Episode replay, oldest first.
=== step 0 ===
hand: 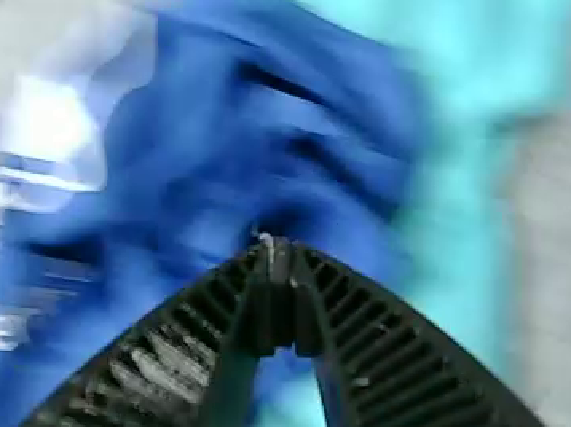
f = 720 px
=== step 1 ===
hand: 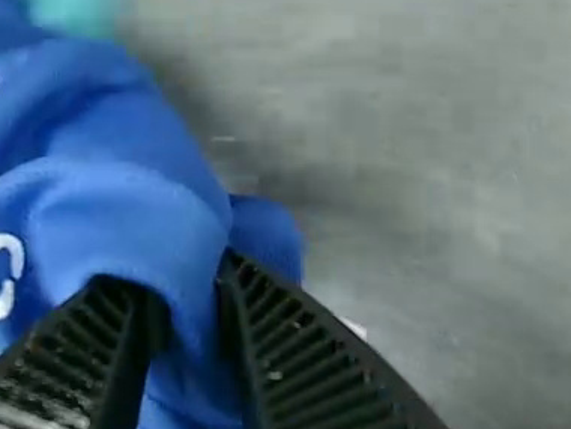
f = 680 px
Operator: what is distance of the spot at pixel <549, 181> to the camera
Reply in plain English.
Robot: 28.2cm.
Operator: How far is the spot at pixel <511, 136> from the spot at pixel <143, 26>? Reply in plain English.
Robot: About 17.3cm, straight-line.
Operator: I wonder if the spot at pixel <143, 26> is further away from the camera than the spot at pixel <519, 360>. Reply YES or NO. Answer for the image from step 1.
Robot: YES
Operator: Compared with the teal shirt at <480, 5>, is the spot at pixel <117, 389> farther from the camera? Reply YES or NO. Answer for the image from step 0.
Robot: NO
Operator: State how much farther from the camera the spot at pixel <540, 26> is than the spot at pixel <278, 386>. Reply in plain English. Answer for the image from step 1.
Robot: It's 19.5cm deeper.
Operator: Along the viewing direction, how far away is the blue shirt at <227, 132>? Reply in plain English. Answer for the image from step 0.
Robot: 31.3cm or so.
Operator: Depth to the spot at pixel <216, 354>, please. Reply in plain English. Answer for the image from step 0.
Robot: The spot at pixel <216, 354> sits about 10.2cm away.
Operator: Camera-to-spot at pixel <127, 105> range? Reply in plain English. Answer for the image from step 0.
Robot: 31.9cm, roughly.
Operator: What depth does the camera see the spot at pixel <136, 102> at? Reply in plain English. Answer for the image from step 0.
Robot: It's about 31.9cm away.
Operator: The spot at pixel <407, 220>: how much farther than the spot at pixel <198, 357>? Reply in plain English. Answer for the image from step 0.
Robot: Roughly 22.3cm farther from the camera.
